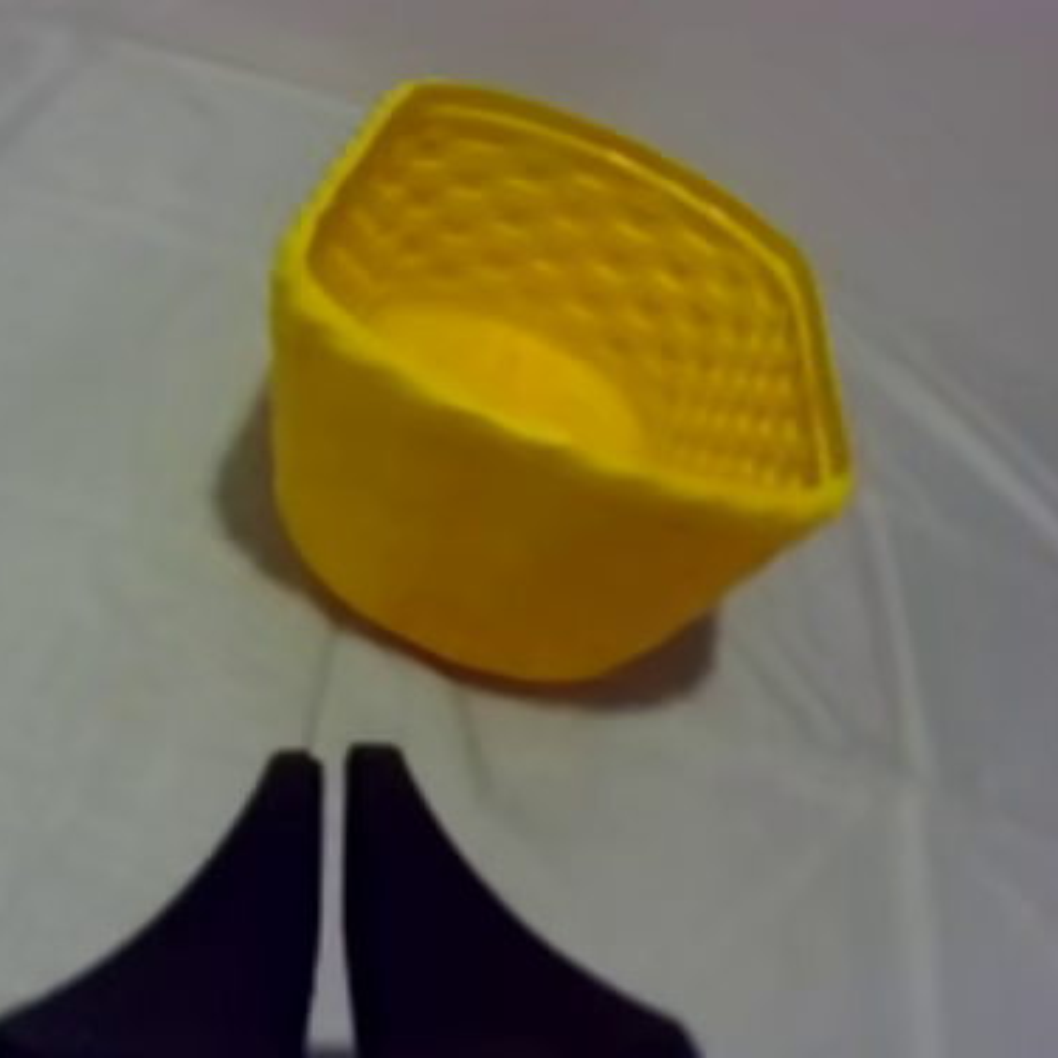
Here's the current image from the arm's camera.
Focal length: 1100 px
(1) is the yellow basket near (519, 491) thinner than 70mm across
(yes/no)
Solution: no
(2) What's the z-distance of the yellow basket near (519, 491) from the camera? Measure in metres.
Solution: about 0.276m
